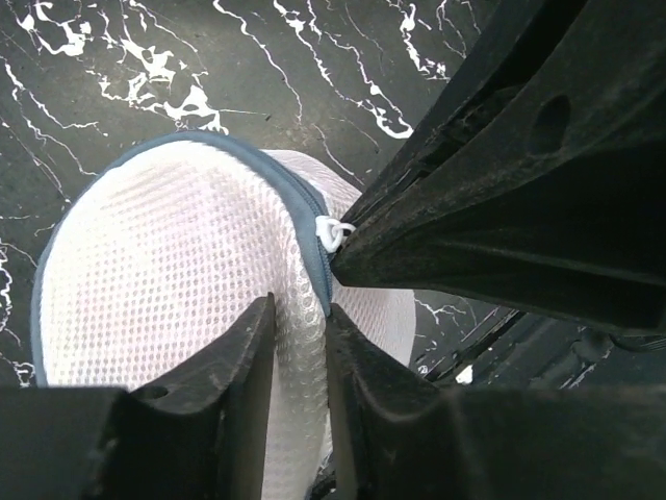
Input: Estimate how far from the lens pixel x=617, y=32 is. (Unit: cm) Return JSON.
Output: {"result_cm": 5.7}
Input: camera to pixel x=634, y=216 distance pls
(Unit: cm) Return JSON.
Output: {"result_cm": 9.0}
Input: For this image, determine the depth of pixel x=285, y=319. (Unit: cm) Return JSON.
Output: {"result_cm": 13.8}
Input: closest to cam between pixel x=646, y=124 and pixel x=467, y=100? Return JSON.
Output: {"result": "pixel x=646, y=124"}
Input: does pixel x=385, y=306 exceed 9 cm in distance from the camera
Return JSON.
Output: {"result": true}
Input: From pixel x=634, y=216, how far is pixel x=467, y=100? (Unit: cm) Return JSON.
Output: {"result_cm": 3.9}
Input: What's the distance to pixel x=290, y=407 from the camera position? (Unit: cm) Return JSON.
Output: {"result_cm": 13.7}
